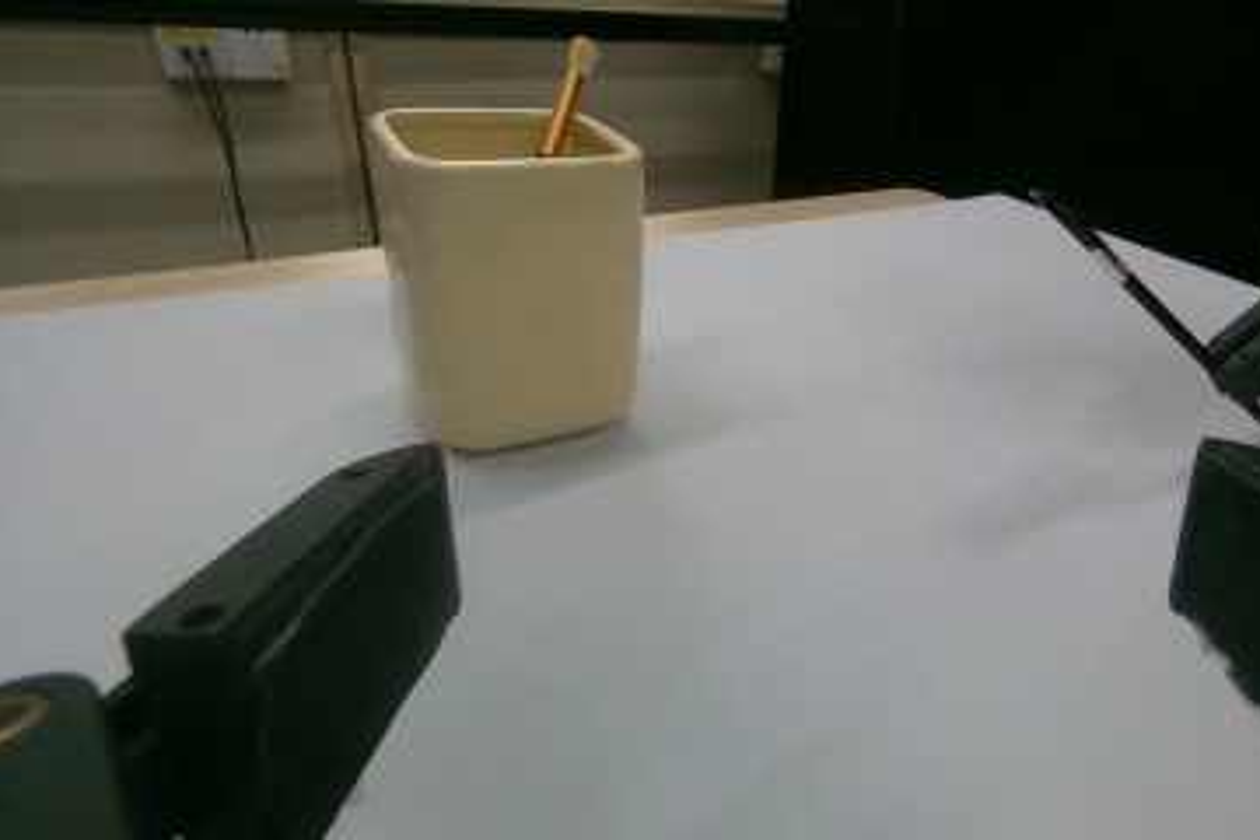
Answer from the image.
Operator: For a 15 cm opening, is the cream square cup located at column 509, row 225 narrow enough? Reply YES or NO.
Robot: YES
